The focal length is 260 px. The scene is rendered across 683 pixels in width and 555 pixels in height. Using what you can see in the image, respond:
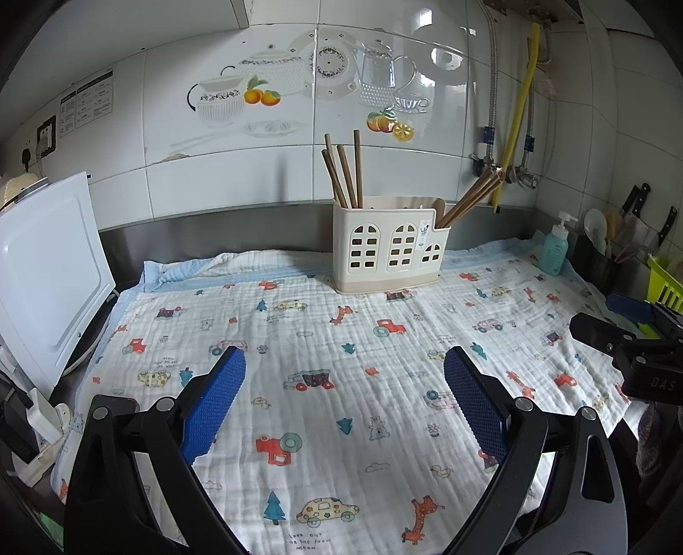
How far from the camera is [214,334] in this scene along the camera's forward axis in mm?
324

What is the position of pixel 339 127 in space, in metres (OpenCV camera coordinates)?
(-0.010, -0.273, 0.428)

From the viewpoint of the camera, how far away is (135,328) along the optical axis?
309 millimetres

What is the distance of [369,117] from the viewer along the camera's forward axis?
0.429 metres

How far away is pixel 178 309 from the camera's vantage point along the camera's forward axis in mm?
357

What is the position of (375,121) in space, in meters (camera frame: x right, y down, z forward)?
(0.060, -0.293, 0.436)

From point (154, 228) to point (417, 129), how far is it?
0.557m

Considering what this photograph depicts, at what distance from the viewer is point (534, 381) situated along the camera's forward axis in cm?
25.9

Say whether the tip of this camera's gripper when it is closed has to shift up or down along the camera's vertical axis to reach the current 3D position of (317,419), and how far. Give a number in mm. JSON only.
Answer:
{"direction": "down", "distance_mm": 107}

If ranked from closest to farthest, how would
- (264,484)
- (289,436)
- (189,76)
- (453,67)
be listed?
(264,484) → (289,436) → (189,76) → (453,67)

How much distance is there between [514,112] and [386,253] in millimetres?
475

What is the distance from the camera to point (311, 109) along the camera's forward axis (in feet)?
1.307

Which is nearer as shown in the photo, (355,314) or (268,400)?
(268,400)

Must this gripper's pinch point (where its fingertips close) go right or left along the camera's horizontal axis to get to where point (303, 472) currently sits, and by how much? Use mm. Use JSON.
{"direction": "left", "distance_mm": 35}

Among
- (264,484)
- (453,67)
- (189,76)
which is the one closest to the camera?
(264,484)

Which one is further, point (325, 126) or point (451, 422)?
point (325, 126)

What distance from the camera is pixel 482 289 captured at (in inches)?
17.62

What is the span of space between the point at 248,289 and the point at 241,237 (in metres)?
0.110

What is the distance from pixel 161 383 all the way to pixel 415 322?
350 millimetres

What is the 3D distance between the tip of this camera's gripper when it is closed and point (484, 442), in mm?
82

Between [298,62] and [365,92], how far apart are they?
137 mm

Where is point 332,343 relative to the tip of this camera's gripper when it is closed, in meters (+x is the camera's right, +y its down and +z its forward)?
(-0.015, 0.051, 0.196)

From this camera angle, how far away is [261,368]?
0.284 metres

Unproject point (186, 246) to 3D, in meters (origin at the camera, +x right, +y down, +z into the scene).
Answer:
(-0.306, -0.058, 0.442)

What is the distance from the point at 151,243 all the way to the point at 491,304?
64.6cm

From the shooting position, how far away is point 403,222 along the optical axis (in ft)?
1.223

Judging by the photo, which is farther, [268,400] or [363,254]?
[363,254]
